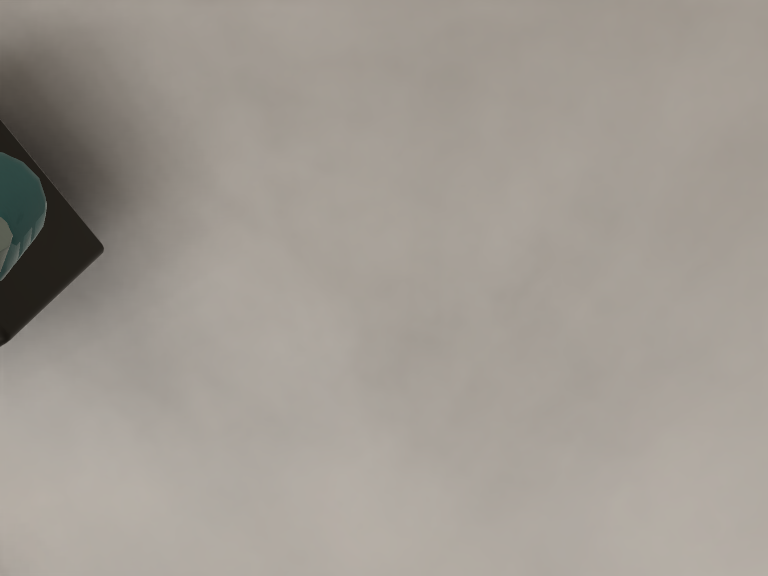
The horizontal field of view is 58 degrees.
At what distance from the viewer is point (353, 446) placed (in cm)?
23.9

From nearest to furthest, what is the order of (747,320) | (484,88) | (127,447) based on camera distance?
(484,88)
(747,320)
(127,447)

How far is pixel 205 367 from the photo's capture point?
22.8cm

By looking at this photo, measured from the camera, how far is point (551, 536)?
0.253 metres

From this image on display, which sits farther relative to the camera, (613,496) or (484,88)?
(613,496)

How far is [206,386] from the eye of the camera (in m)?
0.231

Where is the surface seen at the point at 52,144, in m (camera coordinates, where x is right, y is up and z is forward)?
(-0.095, 0.041, 0.197)

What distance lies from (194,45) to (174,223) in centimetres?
5.2

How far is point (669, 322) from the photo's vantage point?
0.214 m

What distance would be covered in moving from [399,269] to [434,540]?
0.363 ft

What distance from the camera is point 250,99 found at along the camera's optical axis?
0.622 ft

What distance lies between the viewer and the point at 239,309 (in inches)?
8.57

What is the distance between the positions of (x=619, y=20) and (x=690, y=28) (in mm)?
18

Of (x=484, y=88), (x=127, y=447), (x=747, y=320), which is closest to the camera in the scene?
(x=484, y=88)

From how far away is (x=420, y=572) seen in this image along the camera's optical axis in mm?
264

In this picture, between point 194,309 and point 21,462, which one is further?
point 21,462

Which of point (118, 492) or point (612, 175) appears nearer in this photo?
point (612, 175)

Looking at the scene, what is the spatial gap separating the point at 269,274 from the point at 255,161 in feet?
0.116

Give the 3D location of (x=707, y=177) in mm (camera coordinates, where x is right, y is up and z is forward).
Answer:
(91, 31, 194)

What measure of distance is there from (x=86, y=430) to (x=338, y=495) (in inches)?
3.59

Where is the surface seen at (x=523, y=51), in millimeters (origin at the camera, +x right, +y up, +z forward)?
(37, 62, 181)

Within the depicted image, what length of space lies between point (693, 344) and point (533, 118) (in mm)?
90

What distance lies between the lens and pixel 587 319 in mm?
214
